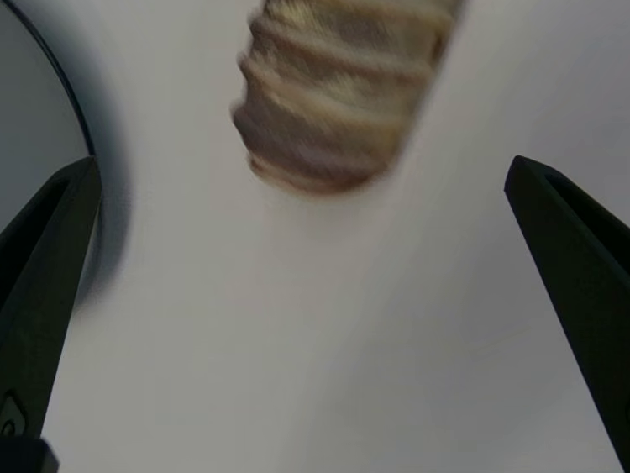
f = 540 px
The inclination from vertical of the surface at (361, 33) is 79 deg.
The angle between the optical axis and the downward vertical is 30 deg.
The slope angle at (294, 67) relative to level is 15 deg.
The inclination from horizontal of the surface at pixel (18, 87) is 9 deg.
